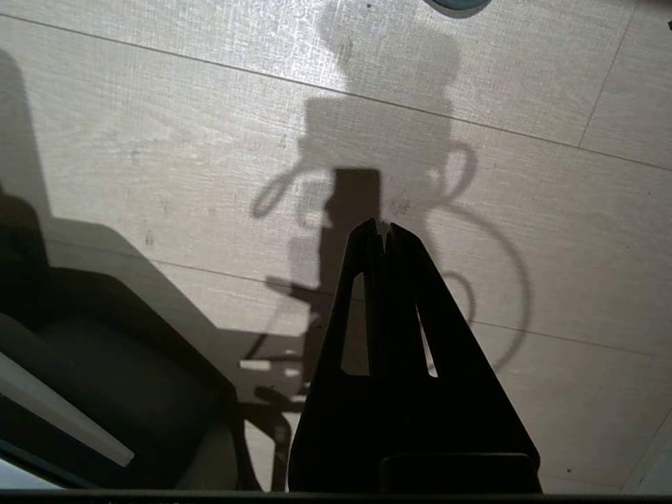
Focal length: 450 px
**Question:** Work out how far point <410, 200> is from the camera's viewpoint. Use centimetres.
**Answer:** 42.8

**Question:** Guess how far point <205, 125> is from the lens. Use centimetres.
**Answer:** 40.6

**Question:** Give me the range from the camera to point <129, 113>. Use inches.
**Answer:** 15.9

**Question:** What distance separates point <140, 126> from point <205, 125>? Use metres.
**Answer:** 0.058

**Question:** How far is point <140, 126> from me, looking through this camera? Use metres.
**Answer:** 0.407

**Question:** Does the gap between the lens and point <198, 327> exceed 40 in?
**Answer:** no

